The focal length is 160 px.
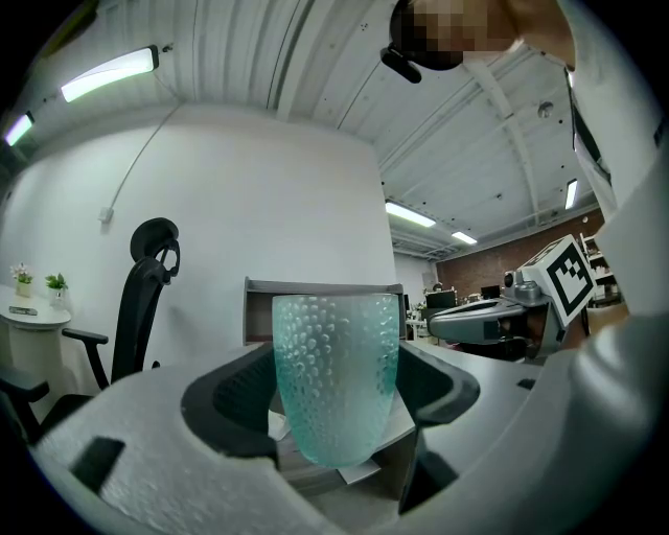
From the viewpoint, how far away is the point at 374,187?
4.243 feet

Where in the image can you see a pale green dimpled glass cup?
(338,375)

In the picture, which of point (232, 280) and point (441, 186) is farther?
point (441, 186)

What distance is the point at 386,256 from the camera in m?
1.146

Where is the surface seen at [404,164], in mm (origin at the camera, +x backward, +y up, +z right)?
(-1811, 1378, 926)

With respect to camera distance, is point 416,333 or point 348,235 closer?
point 348,235

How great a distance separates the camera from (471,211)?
2722 mm

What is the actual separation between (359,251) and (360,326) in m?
0.980

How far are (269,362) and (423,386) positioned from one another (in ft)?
0.333

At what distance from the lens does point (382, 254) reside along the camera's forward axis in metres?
1.131

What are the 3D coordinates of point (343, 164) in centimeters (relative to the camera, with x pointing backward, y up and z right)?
(-119.8, 86.5, 6.9)

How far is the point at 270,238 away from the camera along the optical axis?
2.651 feet

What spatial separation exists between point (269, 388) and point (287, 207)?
0.945 meters

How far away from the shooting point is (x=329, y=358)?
8.3 centimetres

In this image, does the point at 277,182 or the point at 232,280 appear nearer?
the point at 232,280

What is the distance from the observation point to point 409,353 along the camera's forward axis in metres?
0.094

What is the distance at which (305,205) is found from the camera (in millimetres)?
948

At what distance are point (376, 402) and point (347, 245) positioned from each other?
958mm
